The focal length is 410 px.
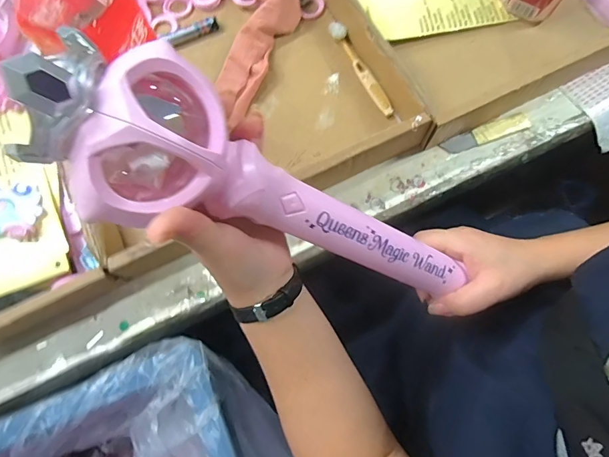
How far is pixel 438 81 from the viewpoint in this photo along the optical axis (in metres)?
0.429

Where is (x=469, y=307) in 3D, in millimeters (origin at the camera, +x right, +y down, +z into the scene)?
(136, 65, 336)

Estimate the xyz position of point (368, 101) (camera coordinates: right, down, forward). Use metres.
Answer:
(0.073, -0.146, 0.461)

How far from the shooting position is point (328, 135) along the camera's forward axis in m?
0.457

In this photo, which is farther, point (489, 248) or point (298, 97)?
point (298, 97)

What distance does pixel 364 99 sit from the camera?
1.521 feet

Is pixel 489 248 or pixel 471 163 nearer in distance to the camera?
pixel 489 248

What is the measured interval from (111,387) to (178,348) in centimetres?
7.0

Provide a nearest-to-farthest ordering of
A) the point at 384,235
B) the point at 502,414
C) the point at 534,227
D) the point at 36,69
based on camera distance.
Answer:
the point at 36,69 < the point at 502,414 < the point at 384,235 < the point at 534,227

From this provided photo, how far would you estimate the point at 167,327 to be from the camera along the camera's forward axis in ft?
1.354

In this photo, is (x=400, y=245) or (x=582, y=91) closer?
(x=400, y=245)

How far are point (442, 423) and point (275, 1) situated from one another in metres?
0.458

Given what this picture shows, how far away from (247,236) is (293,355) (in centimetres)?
10.0

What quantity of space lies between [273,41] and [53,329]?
40.0cm

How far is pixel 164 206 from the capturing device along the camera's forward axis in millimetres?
213

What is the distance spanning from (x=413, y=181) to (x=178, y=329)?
0.295 metres

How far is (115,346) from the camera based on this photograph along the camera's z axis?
40.5cm

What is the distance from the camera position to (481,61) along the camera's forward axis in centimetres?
45.5

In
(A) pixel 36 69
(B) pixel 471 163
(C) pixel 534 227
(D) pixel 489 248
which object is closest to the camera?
(A) pixel 36 69

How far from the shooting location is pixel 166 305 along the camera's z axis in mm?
411

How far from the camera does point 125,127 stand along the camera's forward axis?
0.188 metres

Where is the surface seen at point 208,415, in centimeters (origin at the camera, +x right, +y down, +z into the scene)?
(-8.6, 16.7, 36.5)

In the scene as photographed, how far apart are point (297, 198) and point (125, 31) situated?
21.8 centimetres
